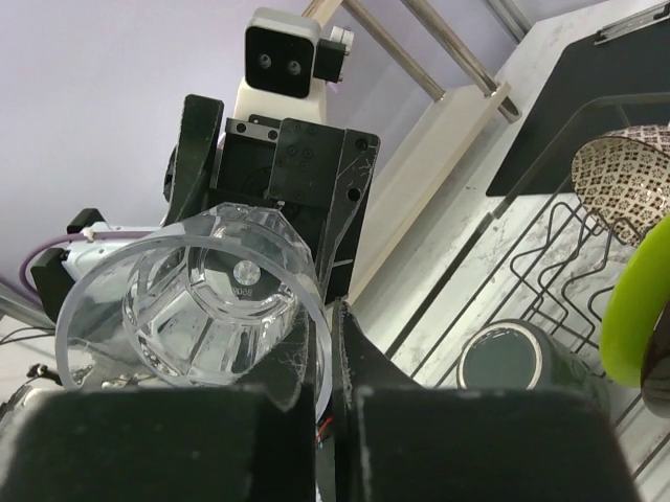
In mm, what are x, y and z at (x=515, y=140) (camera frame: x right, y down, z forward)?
(287, -175, 639)

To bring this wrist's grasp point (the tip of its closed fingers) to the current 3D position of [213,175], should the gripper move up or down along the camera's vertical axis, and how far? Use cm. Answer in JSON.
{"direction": "up", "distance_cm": 6.7}

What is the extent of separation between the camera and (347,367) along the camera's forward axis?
0.085m

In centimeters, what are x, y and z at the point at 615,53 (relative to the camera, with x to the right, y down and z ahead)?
(39.7, -27.9, 57.0)

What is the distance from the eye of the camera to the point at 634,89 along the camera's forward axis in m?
0.508

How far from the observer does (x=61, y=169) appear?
711 millimetres

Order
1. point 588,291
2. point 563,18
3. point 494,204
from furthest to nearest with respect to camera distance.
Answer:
point 563,18 > point 494,204 > point 588,291

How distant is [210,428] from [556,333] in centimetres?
45.3

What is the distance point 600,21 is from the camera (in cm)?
63.6

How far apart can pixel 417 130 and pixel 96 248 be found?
1.968 ft

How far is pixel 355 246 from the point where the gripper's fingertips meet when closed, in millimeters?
103

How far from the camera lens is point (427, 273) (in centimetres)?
63.3

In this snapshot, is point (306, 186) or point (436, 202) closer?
point (306, 186)

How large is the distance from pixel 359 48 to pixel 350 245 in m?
0.641

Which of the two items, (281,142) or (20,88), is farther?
(20,88)

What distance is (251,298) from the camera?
0.573 feet

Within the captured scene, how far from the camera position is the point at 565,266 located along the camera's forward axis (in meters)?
0.443

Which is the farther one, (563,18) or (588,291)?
(563,18)

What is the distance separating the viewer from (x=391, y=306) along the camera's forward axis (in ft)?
2.160

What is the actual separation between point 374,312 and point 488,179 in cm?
28.1

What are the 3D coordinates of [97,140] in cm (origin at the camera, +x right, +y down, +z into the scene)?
(-41.3, -19.6, 71.2)

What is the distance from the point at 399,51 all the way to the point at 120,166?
544mm

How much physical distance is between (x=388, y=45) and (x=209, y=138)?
0.613m

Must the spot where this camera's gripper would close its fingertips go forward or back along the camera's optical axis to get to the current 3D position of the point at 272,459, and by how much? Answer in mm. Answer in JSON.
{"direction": "back", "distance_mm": 107}

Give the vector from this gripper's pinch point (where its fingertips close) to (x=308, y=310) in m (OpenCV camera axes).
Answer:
(-0.006, -0.002, -0.019)

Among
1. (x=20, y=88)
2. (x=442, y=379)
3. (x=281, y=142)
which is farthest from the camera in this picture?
(x=20, y=88)

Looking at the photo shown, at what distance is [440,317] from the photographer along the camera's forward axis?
55.8cm
